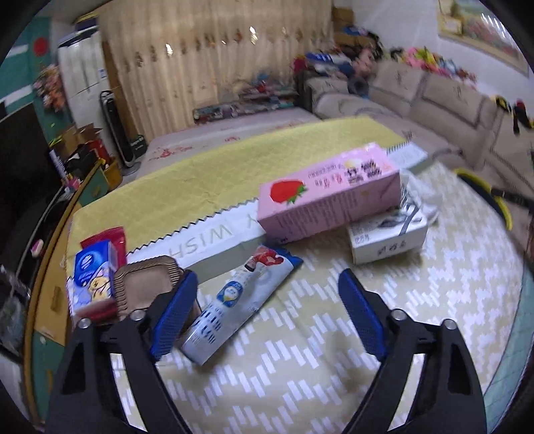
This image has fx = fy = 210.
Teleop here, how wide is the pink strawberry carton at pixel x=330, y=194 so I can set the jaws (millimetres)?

58

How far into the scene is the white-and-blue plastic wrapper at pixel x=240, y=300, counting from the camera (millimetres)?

130

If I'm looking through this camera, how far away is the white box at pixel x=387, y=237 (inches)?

6

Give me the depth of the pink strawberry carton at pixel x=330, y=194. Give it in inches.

6

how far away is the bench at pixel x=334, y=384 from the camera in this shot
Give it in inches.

4

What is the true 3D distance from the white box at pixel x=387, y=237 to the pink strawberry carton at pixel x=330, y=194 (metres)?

0.06

